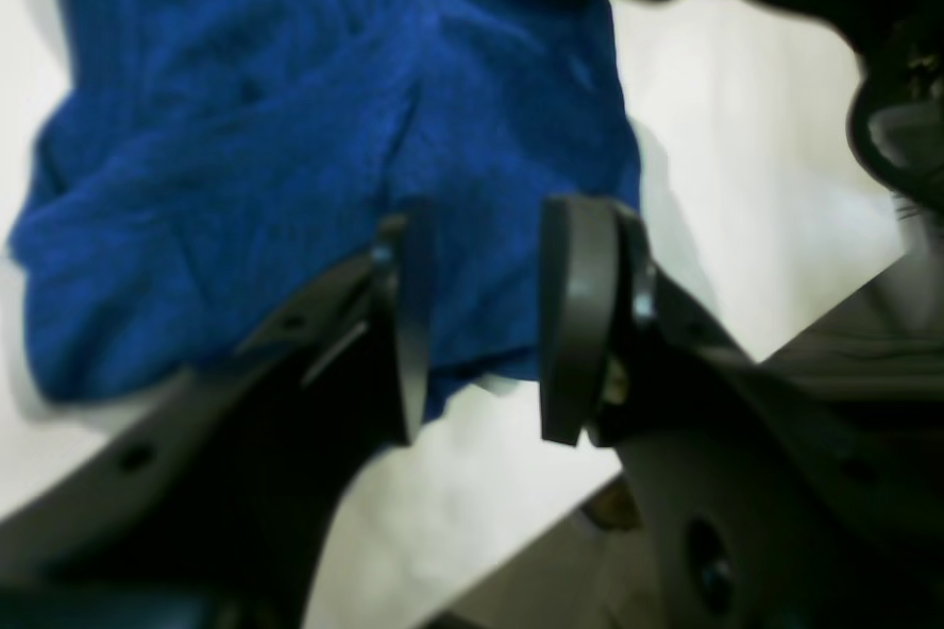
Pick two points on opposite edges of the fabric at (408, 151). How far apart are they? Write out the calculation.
Real size ≈ 23.4 cm
Edges: (42, 135), (637, 161)
Size in the image = √((637 - 42)² + (161 - 135)²) = 596 px
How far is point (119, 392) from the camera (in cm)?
15.0
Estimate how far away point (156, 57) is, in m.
0.167
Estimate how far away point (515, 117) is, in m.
0.249
